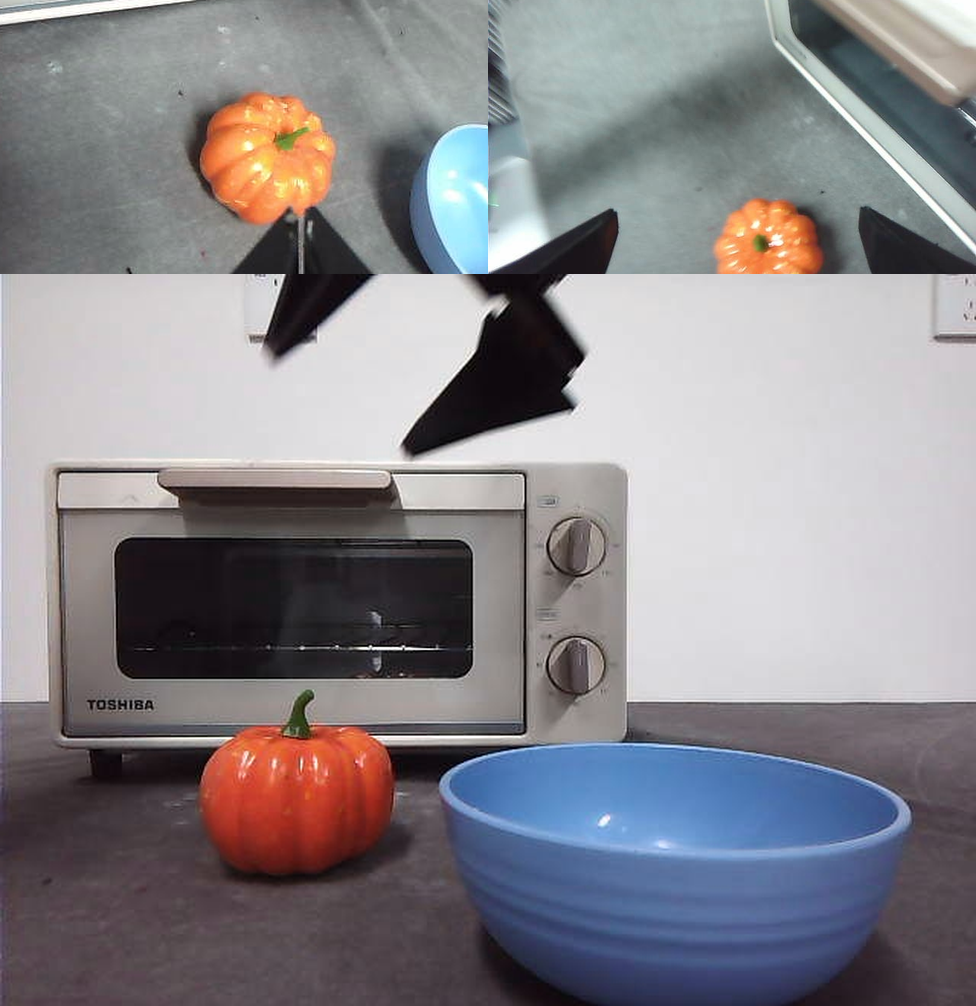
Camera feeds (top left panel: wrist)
Input: For this frame, decide whether the end effector is aligned with the pumpkin at column 267, row 171 to within 4.5 centimetres. True or false?
Output: False
Input: how far do the fingers have to go forward to get to the pumpkin at column 267, row 171
(in cm) Roughly is fine.
Output: 18 centimetres
